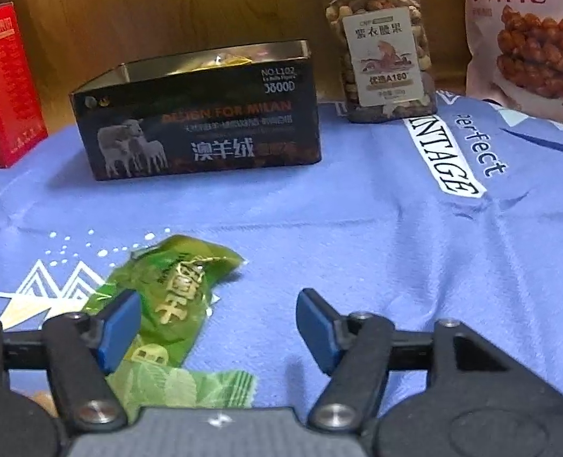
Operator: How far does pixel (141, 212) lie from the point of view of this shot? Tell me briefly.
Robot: That's 28.8 centimeters.
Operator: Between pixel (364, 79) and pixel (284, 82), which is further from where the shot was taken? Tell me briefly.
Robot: Pixel (364, 79) sits farther back.
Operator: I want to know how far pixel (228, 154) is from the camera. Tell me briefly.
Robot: I'd estimate 32.0 centimeters.
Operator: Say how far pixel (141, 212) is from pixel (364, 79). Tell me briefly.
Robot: Looks like 24.1 centimeters.
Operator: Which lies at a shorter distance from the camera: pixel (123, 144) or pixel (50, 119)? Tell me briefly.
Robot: The nearer one is pixel (123, 144).
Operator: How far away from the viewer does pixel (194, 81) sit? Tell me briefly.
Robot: It's roughly 28.7 centimeters from the lens.
